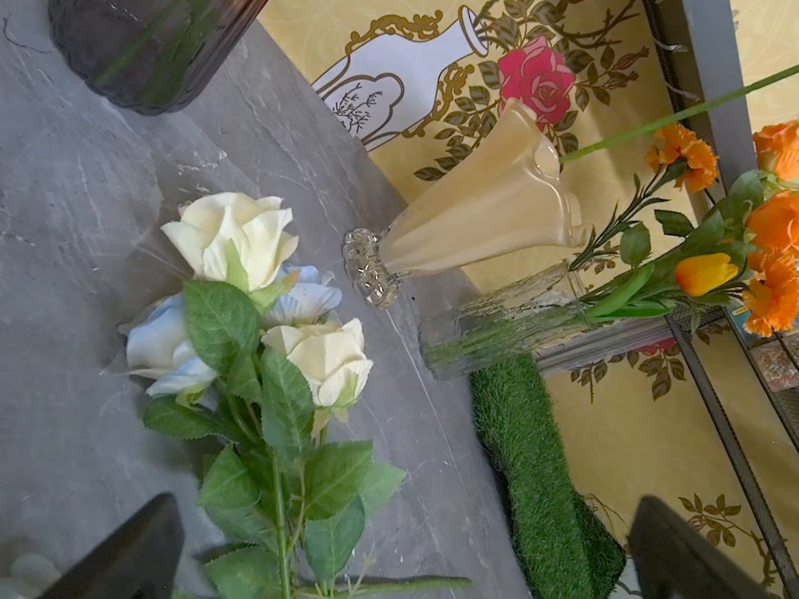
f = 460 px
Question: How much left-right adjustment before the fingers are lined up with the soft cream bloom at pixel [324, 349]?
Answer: Left 47mm

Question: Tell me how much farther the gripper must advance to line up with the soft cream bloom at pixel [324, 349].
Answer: 176mm

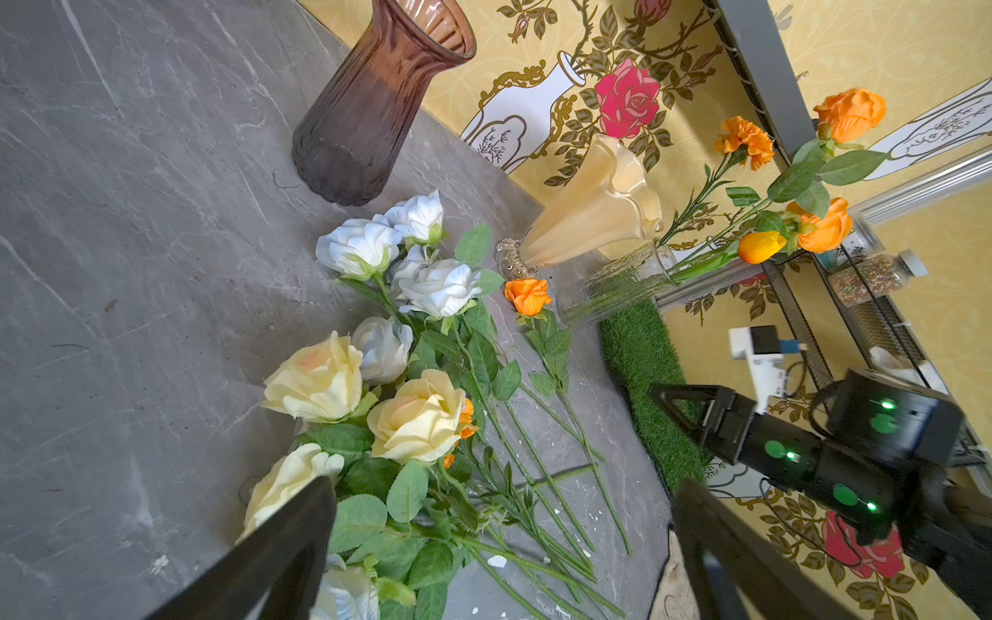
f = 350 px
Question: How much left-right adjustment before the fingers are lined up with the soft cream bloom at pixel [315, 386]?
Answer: Left 128mm

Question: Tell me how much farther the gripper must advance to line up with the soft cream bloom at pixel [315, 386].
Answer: 128mm

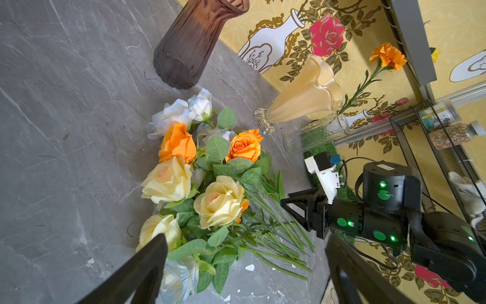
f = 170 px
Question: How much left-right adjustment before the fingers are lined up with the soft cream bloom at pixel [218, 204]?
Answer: Left 39mm

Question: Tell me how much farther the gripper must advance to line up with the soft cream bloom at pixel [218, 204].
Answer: 133mm

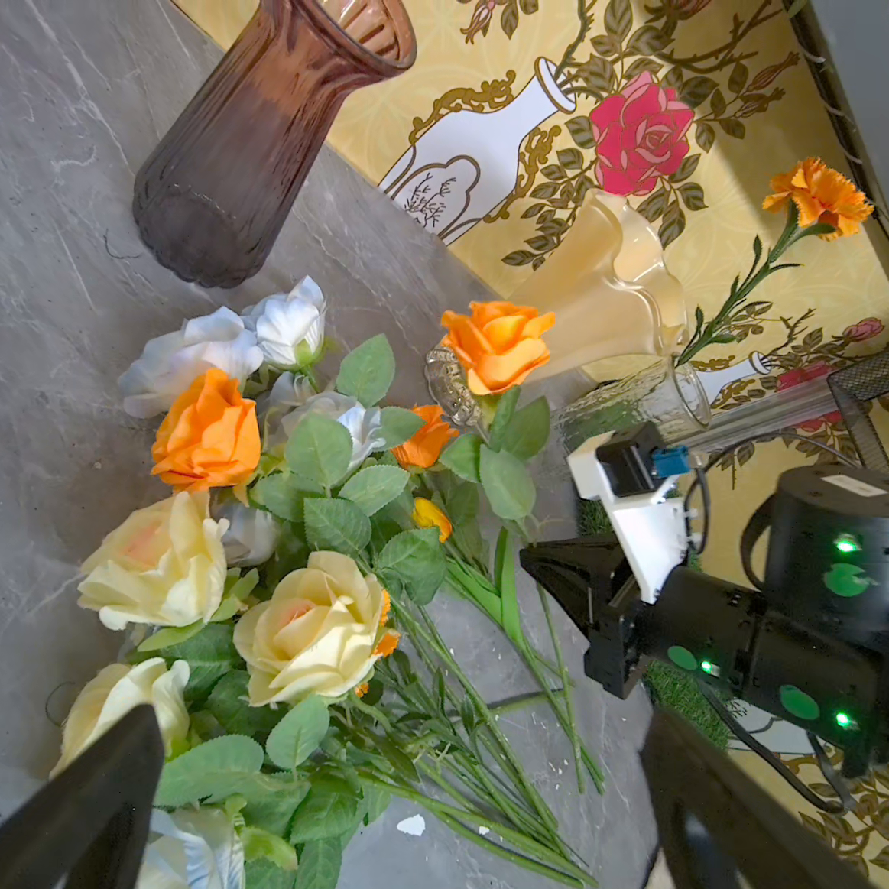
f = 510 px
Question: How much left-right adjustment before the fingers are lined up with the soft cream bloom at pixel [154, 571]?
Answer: Left 113mm

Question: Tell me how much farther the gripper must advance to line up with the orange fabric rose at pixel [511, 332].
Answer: 243mm

